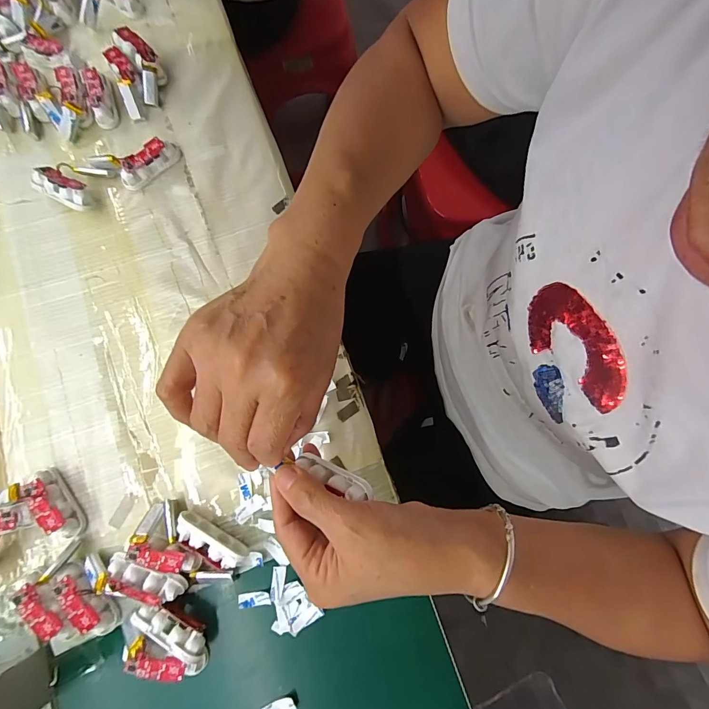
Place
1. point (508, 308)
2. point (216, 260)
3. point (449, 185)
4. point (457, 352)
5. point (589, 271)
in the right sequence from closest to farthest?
point (589, 271)
point (508, 308)
point (216, 260)
point (457, 352)
point (449, 185)

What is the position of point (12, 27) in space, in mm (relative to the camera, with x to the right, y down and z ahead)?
(-352, -337, 412)

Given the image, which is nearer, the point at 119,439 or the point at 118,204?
the point at 119,439

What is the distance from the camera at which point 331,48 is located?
0.811 metres

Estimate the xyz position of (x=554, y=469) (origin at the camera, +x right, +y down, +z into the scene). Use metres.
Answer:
(0.209, 0.120, 0.386)

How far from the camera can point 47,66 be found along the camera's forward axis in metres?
0.414

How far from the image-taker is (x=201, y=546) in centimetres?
30.6

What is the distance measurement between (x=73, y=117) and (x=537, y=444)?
56.2cm

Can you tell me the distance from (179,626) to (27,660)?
115 mm

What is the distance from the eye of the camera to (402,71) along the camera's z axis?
0.879ft

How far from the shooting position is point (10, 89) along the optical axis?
0.399 meters

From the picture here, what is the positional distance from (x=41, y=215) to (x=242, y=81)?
9.50 inches

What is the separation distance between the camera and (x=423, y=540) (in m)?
0.213

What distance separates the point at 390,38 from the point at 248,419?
285 millimetres

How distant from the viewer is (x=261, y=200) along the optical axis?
0.379 m

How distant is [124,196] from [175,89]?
0.130 meters

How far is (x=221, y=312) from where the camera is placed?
208mm

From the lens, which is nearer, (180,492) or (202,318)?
(202,318)

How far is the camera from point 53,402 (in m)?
0.348

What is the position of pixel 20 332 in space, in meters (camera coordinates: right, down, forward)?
(-0.302, -0.020, 0.360)

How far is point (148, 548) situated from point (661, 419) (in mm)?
370

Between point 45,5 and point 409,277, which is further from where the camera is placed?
point 409,277

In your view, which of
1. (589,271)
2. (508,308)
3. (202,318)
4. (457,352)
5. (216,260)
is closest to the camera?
(202,318)
